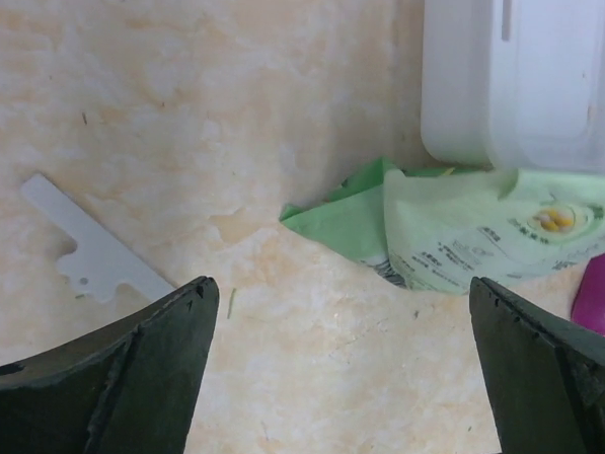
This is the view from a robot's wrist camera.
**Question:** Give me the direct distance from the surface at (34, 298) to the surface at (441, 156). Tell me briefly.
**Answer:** I'd say 35.0 cm.

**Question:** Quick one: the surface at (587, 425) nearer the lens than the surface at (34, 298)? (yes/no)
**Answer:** Yes

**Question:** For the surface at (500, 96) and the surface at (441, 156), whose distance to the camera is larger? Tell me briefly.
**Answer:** The surface at (441, 156) sits farther back.

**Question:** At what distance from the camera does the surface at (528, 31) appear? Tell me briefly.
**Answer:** Estimated at 43.5 cm.

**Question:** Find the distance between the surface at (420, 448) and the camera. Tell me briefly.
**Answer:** It's 44.7 cm away.

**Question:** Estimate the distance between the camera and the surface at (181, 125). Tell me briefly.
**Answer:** About 35.5 cm from the camera.

